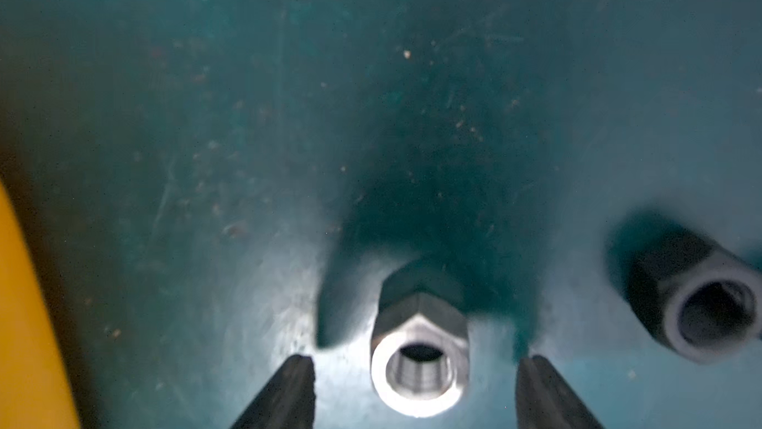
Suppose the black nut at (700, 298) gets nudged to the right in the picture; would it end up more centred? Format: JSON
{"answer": "no"}
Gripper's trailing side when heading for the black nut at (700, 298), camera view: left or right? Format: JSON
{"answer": "left"}
